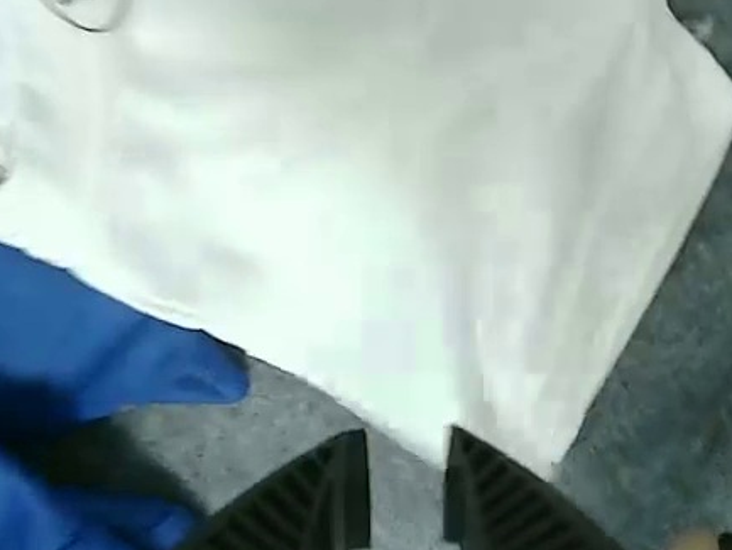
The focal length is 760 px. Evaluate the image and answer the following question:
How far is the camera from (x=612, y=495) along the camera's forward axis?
0.719 feet

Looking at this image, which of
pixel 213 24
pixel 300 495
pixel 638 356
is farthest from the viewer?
pixel 638 356

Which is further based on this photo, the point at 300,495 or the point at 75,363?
the point at 75,363

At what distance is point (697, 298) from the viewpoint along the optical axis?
20.3cm

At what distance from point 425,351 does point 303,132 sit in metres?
0.064

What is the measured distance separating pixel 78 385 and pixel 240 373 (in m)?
0.044

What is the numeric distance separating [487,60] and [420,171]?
0.031 m

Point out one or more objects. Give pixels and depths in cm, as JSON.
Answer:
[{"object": "blue shirt", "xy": [12, 390], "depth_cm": 21.1}]

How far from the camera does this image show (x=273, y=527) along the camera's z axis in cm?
10.5

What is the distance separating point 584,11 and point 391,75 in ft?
0.155

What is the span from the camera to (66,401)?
0.708 ft

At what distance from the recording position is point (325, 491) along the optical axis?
11.5 centimetres

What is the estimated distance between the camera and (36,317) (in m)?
0.208

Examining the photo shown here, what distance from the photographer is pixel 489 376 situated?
20.2 centimetres

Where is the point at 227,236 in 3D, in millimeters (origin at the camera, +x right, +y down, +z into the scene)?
(-35, -10, 194)

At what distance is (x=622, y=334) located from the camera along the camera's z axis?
0.206 metres

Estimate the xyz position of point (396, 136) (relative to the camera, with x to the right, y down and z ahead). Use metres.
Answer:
(0.008, -0.034, 0.190)

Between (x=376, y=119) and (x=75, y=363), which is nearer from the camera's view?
(x=376, y=119)
